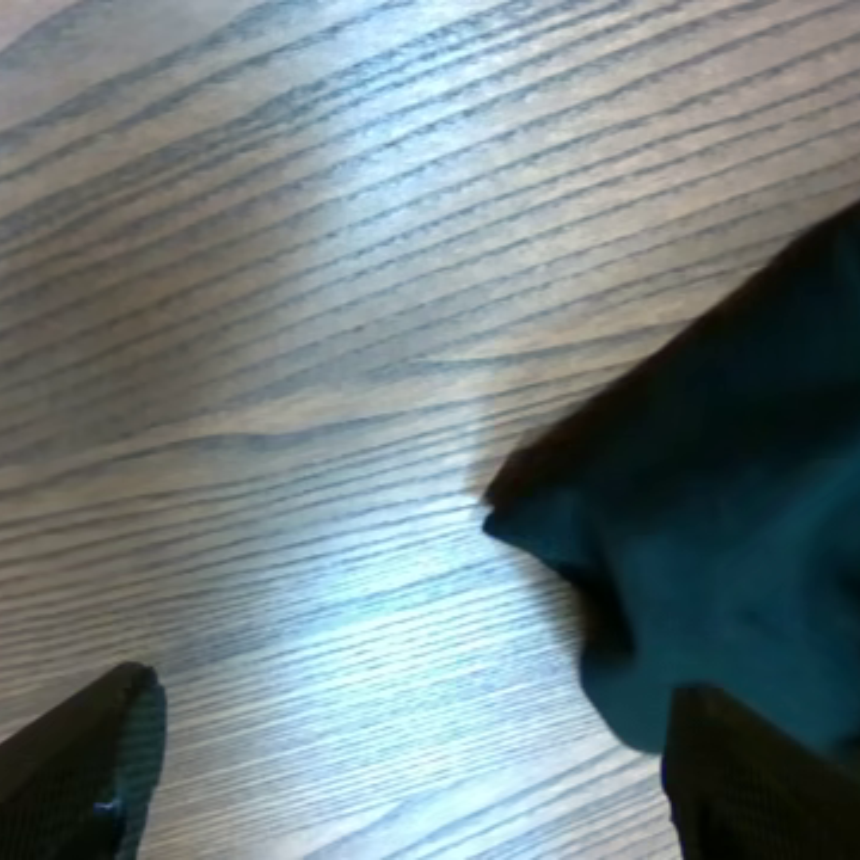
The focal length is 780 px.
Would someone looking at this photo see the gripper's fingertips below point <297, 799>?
No.
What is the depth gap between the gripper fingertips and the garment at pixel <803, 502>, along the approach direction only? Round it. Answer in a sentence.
Along where the gripper points, the separation between its tips and the garment at pixel <803, 502> is 0.14 m.
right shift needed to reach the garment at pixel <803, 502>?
yes
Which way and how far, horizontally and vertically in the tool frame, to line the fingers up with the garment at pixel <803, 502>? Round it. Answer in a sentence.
The in-plane displacement from the gripper axis to the garment at pixel <803, 502> amounts to 0.12 m to the right and 0.06 m down.
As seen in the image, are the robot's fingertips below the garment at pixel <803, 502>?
Yes.
